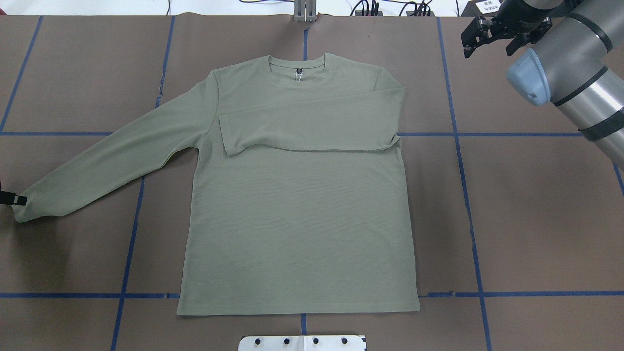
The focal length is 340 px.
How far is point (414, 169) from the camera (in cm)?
86.3
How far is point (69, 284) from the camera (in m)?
0.76
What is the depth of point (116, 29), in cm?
102.1
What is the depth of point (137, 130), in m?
0.89
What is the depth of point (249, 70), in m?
0.97
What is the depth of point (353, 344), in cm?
71.0
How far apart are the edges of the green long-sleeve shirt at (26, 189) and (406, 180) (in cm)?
93.0
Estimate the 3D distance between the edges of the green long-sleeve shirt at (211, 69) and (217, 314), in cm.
63.3
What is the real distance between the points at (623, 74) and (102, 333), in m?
1.50
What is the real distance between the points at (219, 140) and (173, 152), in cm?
11.6
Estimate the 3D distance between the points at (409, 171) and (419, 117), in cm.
16.6
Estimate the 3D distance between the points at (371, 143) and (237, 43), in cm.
49.4
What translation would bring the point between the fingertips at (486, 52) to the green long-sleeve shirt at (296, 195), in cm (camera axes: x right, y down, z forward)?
-40.9, 30.9, 11.2
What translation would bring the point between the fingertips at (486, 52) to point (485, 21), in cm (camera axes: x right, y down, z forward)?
-5.2, -2.3, -9.8
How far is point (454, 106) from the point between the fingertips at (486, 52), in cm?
22.3
